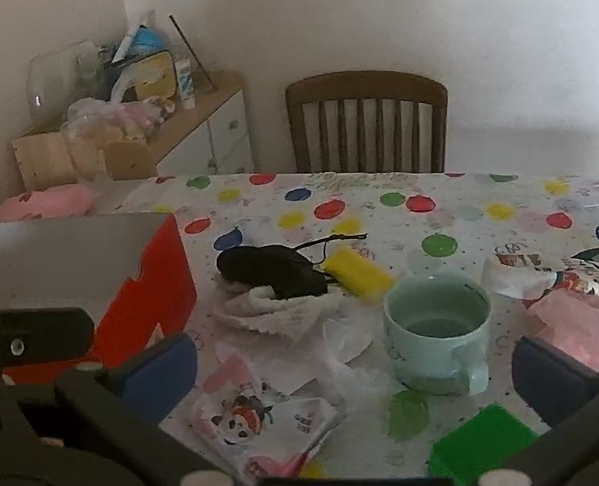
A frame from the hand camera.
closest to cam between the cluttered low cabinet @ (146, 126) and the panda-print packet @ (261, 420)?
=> It looks like the panda-print packet is nearer.
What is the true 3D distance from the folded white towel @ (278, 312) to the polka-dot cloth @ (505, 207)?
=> approx 37.0 cm
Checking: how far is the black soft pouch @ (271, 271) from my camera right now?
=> That's 49.5 cm.
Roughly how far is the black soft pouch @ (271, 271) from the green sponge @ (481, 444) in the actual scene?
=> It comes to 26.3 cm.
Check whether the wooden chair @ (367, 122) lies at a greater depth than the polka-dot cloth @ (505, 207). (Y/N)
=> Y.
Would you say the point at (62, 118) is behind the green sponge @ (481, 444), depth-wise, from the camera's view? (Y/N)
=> Y.
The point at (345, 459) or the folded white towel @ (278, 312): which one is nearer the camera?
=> Going with the point at (345, 459).
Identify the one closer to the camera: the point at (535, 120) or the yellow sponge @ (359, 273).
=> The yellow sponge @ (359, 273) is closer.
